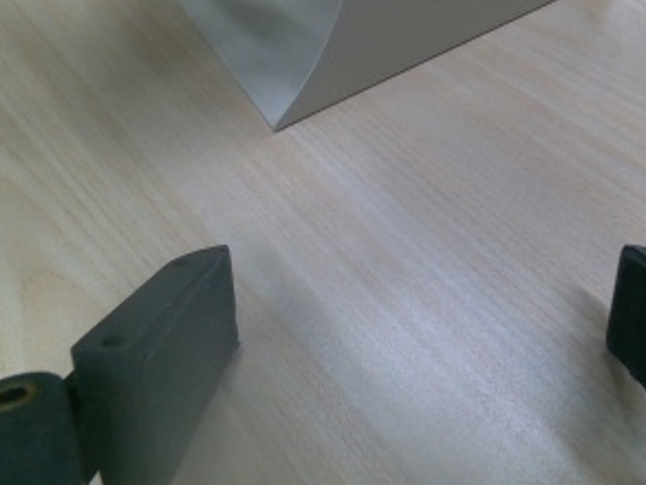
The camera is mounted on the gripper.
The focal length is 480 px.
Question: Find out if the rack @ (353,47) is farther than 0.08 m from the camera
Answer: Yes.

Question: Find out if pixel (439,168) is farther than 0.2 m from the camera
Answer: No.

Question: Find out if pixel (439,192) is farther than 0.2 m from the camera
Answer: No.

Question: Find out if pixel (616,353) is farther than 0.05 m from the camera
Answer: Yes.

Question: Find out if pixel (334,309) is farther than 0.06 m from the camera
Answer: Yes.

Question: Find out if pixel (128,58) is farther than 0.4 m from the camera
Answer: No.

